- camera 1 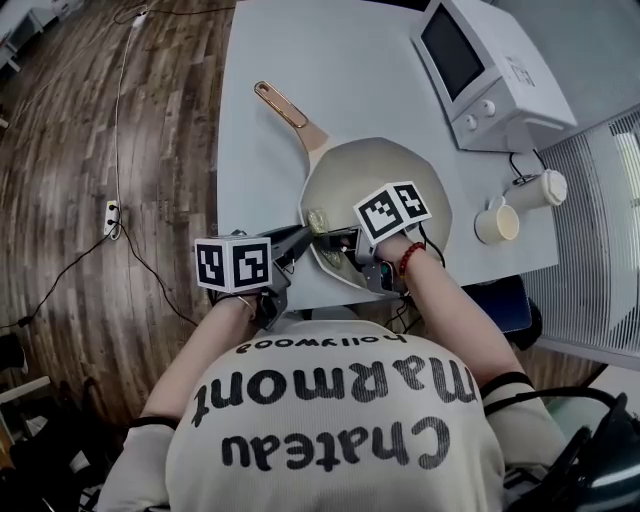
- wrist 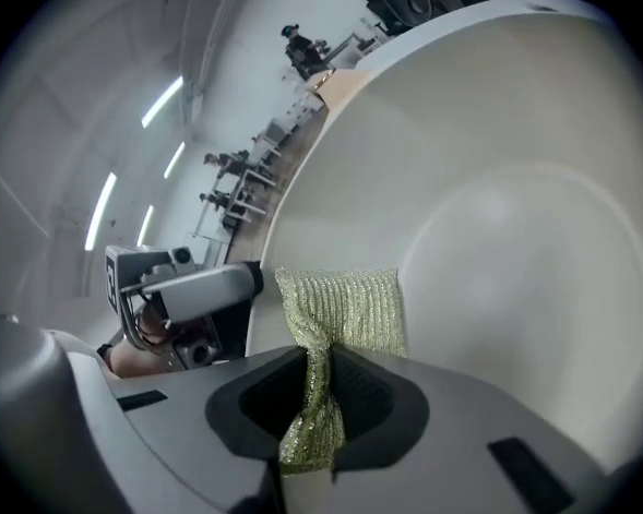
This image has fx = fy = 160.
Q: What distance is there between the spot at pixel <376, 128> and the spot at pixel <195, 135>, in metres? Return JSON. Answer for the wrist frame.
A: {"value_m": 7.0}
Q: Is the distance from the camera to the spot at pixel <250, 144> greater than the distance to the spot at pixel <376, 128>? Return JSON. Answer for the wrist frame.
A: {"value": true}
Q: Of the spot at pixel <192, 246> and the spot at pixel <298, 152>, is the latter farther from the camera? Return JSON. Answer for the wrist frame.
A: {"value": false}
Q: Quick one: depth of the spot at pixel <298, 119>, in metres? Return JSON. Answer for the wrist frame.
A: {"value_m": 3.5}
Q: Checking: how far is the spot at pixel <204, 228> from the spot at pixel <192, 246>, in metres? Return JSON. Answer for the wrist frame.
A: {"value_m": 0.7}
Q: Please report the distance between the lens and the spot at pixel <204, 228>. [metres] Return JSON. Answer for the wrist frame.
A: {"value_m": 4.8}
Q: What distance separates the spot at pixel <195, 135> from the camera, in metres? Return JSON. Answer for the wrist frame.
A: {"value_m": 4.0}
